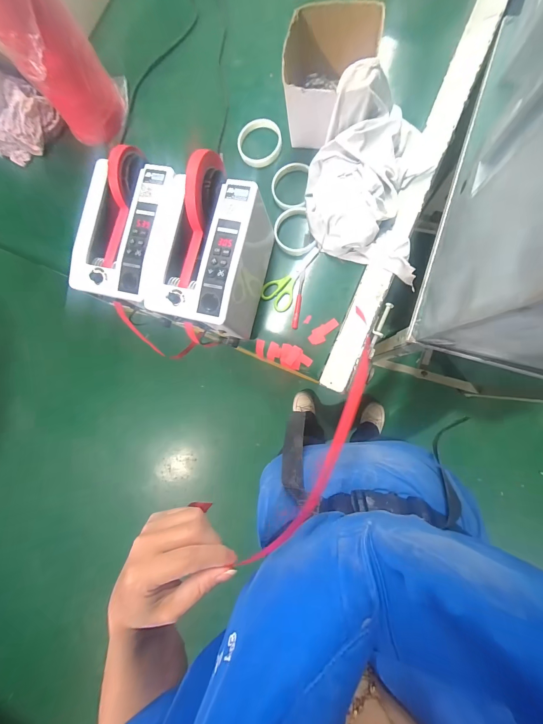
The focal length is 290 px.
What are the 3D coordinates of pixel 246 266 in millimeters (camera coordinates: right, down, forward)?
(-46, -173, 527)

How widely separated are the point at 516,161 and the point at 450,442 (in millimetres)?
1203

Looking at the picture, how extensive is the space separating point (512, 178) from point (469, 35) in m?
0.420

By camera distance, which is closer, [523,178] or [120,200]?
[523,178]

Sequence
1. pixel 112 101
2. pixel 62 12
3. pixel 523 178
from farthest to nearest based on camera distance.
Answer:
pixel 112 101, pixel 62 12, pixel 523 178

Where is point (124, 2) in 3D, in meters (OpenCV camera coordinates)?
(-0.327, -0.801, 0.650)

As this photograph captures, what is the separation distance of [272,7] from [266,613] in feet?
3.202

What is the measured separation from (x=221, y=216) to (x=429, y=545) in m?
0.442

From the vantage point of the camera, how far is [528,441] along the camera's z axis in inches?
44.70

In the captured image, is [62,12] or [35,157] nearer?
[62,12]

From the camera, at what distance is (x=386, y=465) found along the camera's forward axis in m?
0.399

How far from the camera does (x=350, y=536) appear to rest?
238 millimetres

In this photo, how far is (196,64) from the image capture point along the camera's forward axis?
0.618m

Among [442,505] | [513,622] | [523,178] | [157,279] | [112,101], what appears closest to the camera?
[513,622]

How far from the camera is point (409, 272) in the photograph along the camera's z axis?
1.681 ft

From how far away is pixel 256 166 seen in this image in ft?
1.862

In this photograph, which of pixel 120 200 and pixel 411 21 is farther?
pixel 411 21

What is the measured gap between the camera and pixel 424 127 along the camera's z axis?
0.512 m

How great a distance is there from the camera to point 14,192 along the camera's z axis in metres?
0.638

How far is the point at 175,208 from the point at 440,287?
418 mm

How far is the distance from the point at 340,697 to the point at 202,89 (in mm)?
889

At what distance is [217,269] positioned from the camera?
1.347 ft

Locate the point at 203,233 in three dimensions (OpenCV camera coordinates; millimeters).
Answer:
(-102, -192, 438)
